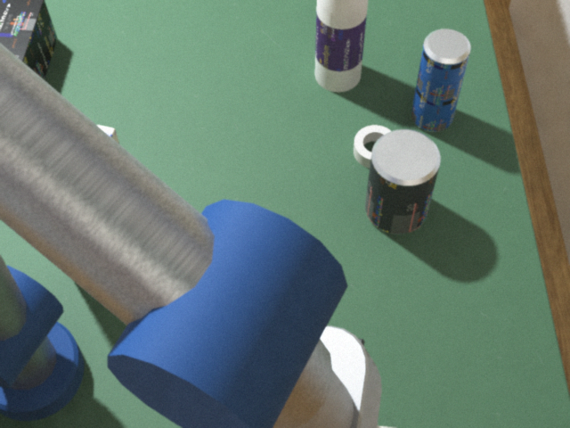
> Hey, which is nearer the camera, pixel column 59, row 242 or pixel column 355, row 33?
pixel column 59, row 242
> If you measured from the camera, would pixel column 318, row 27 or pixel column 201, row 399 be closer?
pixel column 201, row 399
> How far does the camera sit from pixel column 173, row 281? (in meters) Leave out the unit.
0.371
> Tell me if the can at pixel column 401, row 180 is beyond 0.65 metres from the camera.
Yes.
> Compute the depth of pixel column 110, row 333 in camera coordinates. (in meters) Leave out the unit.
0.941
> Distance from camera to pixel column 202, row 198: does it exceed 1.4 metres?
No.
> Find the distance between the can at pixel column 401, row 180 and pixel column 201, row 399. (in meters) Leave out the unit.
0.584
